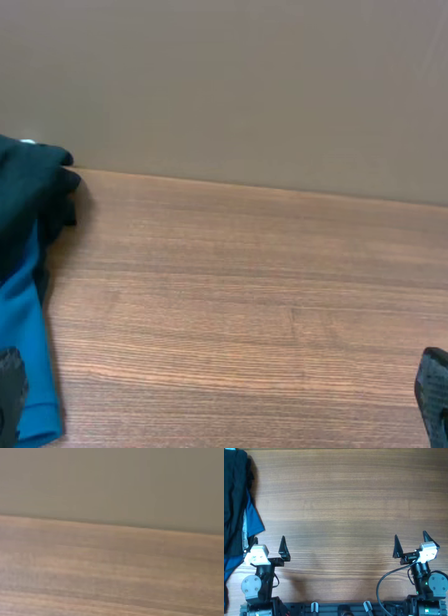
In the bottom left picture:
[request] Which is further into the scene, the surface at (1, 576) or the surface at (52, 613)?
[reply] the surface at (1, 576)
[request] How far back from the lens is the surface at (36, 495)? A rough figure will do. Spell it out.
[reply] seventy centimetres
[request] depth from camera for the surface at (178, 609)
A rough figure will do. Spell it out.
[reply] forty-two centimetres
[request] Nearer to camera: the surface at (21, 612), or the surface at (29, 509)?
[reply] the surface at (21, 612)
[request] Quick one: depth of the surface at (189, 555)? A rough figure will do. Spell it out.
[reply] fifty-four centimetres
